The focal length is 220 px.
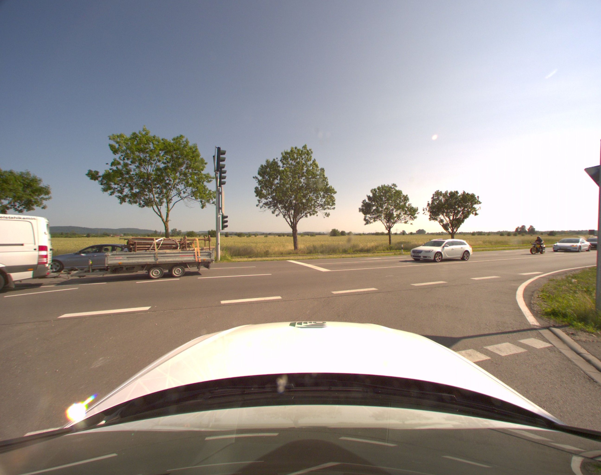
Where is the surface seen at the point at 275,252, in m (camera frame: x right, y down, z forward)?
(-3.51, 1.96, 27.21)

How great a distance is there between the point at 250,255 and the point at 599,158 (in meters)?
24.5

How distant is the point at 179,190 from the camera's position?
83.4ft

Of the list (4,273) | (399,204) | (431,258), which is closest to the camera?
(4,273)

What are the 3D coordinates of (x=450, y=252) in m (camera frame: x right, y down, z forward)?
(9.67, 1.09, 14.94)

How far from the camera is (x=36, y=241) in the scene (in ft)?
22.9

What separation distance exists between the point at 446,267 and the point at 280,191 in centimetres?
1778

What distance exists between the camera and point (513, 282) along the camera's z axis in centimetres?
780

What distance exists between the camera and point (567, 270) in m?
10.5

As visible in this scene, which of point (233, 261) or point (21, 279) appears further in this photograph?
point (233, 261)

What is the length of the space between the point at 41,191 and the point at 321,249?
29429 millimetres

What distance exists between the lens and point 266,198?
2532cm

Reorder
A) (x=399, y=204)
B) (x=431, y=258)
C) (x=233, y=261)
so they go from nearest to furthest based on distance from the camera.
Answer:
(x=431, y=258) → (x=233, y=261) → (x=399, y=204)

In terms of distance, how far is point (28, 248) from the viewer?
6.87 metres

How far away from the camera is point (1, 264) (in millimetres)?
6472

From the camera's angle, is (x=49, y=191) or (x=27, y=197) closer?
(x=27, y=197)

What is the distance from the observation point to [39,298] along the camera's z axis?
19.7 feet

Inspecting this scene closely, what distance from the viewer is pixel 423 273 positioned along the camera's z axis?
9912 millimetres

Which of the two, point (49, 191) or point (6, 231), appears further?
point (49, 191)

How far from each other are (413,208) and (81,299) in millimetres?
34045

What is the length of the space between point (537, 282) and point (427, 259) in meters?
7.02

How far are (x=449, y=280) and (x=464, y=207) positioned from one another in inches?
1378

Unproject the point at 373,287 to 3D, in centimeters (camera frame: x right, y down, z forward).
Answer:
(215, 159, 701)
